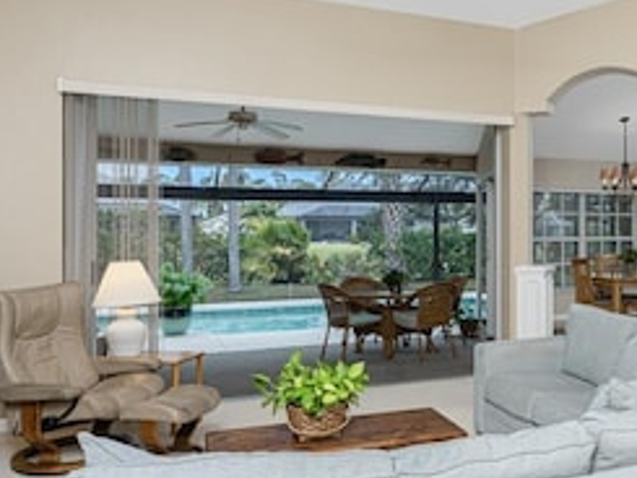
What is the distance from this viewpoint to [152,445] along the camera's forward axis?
4429 millimetres

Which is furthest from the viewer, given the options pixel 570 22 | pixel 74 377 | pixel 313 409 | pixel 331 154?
pixel 331 154

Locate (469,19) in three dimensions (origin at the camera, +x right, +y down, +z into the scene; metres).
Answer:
(1.38, -1.99, 6.56)

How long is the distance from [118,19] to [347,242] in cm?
519

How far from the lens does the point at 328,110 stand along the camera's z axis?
6.31 metres

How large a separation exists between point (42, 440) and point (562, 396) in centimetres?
289

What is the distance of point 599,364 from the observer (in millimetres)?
3878

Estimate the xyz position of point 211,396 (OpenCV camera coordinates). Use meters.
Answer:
(-0.58, 0.93, 4.65)

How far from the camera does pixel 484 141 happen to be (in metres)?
7.22

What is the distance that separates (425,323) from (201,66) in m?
3.23

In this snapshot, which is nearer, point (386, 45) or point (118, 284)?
point (118, 284)

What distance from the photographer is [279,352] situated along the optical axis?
852 cm

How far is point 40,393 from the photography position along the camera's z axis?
4443mm

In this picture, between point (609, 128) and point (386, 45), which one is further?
point (609, 128)

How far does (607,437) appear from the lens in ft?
6.34

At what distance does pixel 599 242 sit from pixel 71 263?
25.6 feet

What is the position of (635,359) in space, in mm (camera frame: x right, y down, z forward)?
(1618, 619, 3547)

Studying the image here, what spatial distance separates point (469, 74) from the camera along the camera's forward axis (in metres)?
6.64

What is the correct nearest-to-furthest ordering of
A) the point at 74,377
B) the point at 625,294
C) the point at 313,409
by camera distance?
the point at 313,409 → the point at 74,377 → the point at 625,294

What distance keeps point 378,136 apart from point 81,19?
13.3 ft

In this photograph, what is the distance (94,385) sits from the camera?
479 cm

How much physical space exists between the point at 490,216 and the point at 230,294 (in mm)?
4335

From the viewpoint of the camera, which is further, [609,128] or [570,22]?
[609,128]
